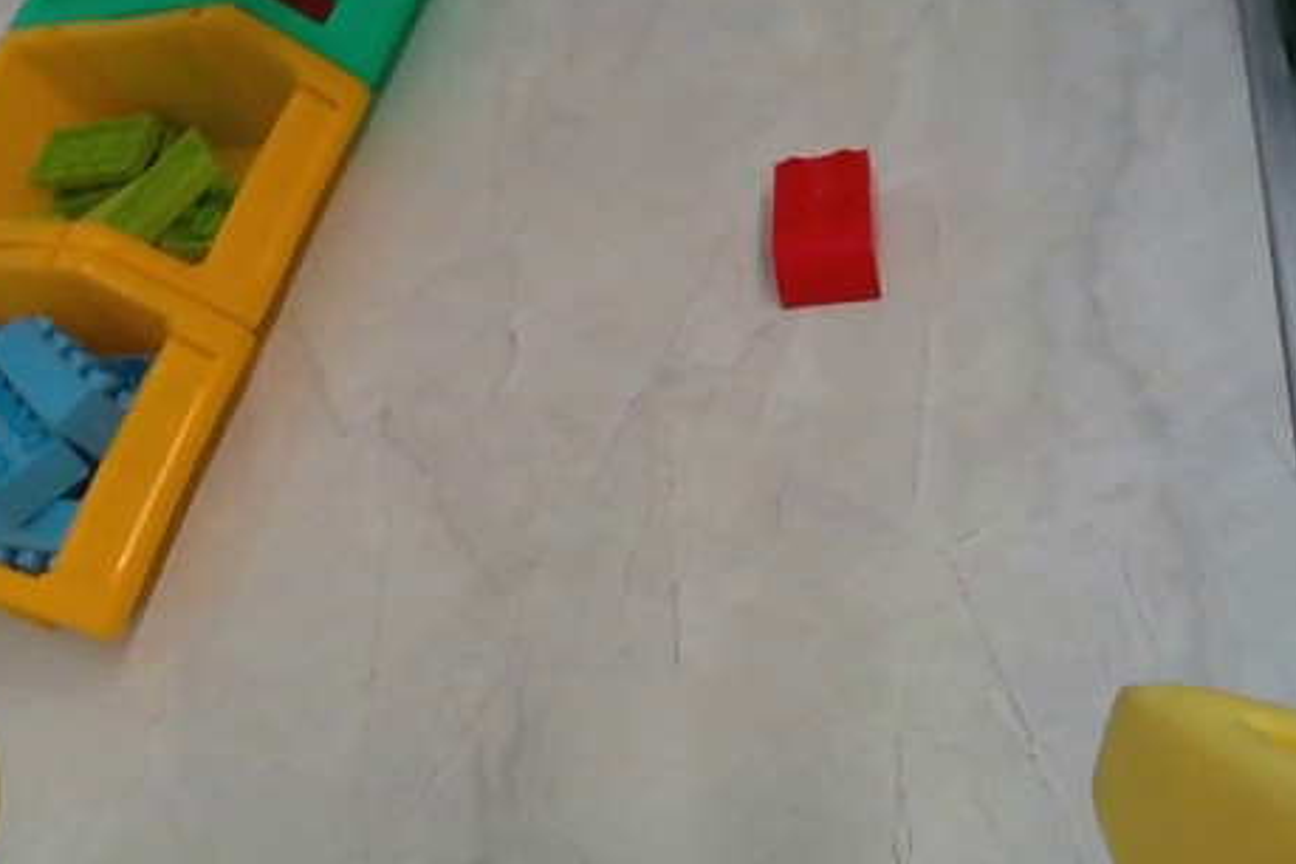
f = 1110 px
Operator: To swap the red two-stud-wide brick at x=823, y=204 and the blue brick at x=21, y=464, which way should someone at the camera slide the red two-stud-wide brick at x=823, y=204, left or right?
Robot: left
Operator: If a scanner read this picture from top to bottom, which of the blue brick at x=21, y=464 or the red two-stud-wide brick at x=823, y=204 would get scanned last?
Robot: the blue brick
